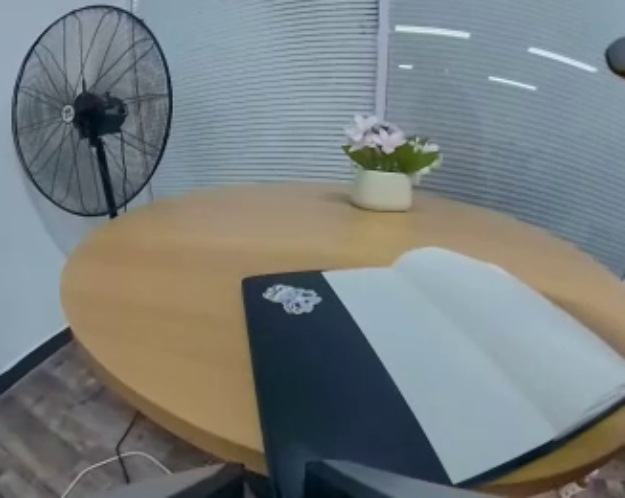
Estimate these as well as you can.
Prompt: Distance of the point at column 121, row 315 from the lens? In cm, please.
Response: 20.1 centimeters

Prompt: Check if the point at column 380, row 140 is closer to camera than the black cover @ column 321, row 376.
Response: Nope

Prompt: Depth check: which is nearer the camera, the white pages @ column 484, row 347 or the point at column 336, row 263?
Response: The white pages @ column 484, row 347

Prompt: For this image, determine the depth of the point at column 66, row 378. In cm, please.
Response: 97.2 centimeters

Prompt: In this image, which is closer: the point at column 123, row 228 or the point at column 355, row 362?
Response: The point at column 355, row 362

